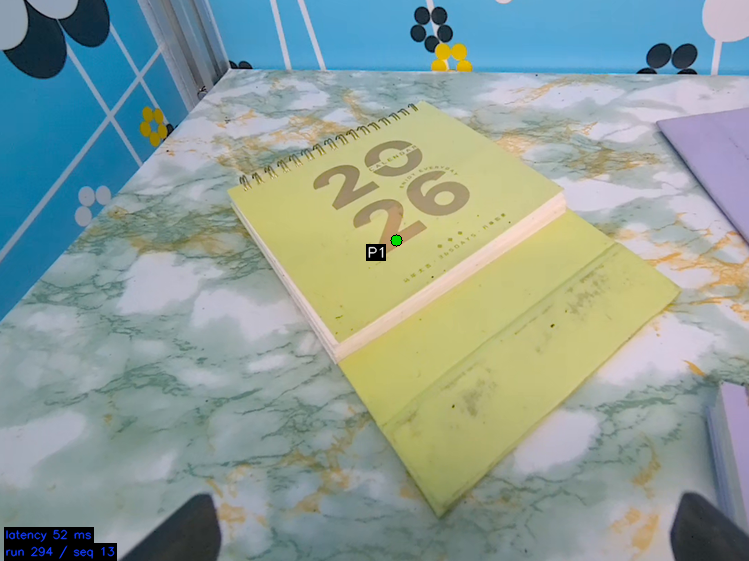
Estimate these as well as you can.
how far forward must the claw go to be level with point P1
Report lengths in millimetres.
About 170 mm
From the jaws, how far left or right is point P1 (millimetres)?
21 mm to the left
